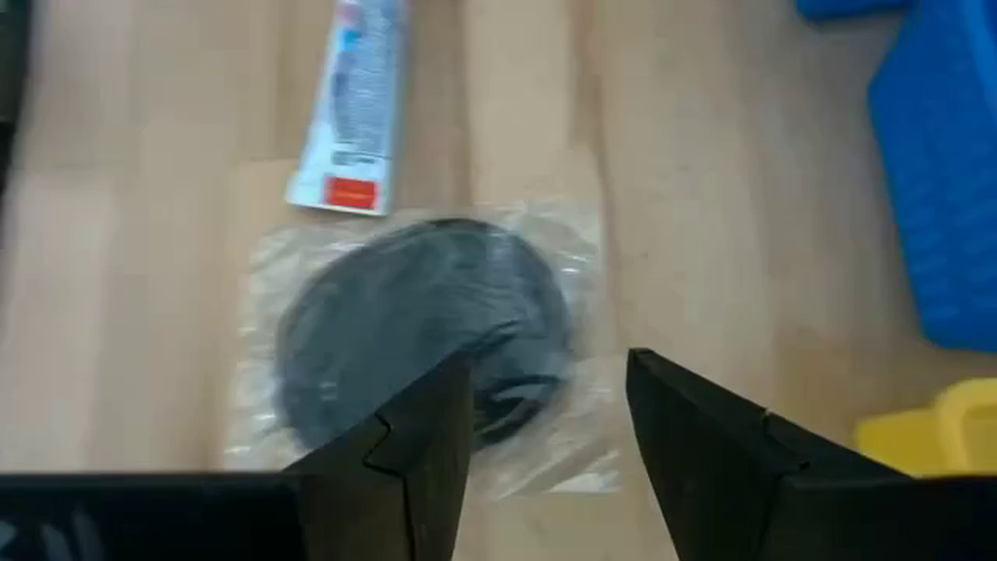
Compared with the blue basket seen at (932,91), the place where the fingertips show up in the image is lower.
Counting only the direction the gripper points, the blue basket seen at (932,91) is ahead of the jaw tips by 1.6 in.
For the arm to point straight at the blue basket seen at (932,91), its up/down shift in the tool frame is 2.2 in up.
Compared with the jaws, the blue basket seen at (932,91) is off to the right.
